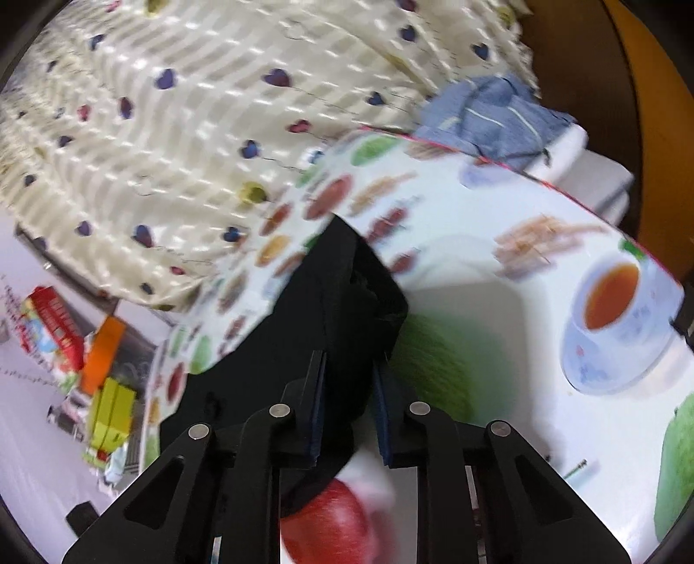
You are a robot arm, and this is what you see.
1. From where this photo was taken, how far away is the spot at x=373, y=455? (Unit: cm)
13.5 centimetres.
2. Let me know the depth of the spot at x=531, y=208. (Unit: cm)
Roughly 14.7 centimetres from the viewpoint.
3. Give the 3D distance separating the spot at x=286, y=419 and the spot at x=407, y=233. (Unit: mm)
About 186 millimetres apart.
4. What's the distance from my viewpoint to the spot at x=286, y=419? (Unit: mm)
Roughly 73 millimetres.
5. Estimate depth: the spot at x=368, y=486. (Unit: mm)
It's about 125 millimetres away.
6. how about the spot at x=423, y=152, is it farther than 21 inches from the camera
No.
